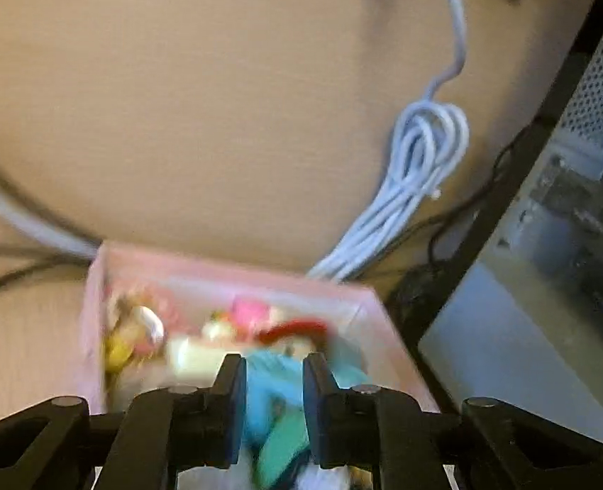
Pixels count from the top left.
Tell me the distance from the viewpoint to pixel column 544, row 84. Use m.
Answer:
0.390 metres
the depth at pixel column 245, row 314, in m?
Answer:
0.328 metres
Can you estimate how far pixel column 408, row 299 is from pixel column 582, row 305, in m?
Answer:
0.153 metres
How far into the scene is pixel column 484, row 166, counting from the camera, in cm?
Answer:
41.7 centimetres
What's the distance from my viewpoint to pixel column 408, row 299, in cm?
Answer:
41.4 centimetres
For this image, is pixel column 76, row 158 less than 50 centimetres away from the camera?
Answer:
yep
